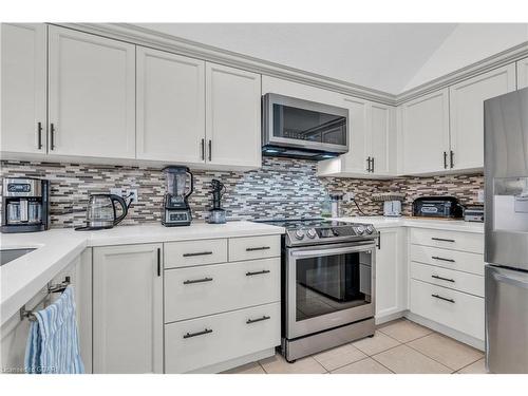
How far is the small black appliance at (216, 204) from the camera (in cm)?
221.5
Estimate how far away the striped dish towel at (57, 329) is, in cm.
80.3
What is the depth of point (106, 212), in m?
1.782
